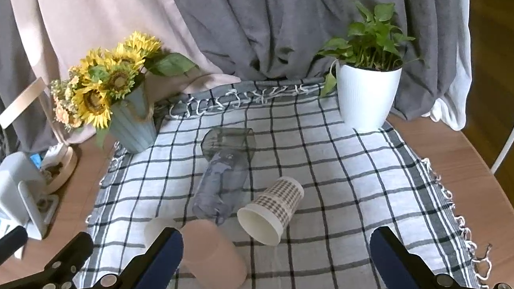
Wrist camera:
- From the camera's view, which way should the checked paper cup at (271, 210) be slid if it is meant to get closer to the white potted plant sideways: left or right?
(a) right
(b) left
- a
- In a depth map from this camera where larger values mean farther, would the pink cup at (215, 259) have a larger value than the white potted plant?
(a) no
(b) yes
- a
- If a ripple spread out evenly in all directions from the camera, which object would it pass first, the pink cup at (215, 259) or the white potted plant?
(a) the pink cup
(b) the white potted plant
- a
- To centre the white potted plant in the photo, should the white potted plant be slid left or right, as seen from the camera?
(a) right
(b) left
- b
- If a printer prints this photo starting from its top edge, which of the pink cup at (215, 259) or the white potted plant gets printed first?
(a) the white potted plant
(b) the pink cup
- a
